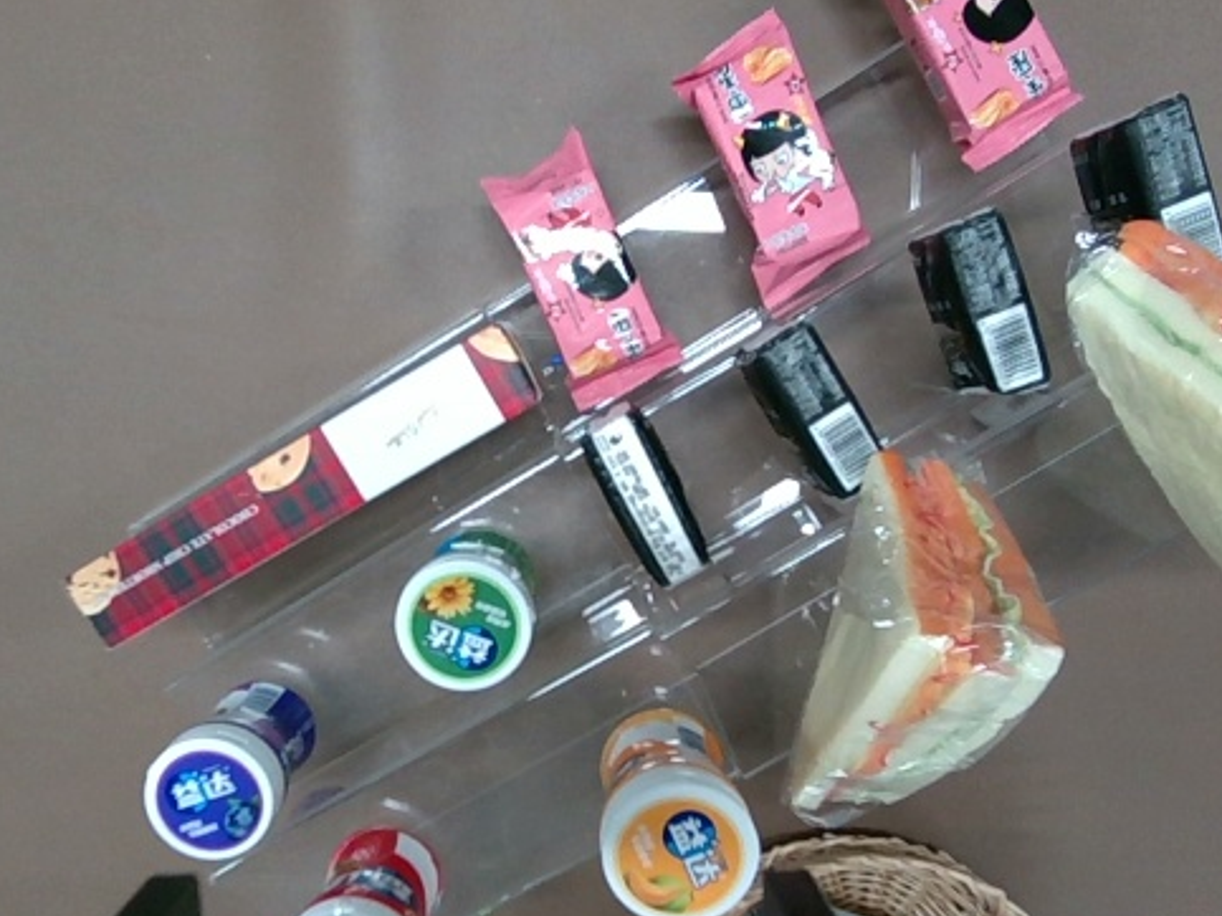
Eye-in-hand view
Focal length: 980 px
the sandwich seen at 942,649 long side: 12.4cm
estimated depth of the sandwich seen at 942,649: 30.2cm
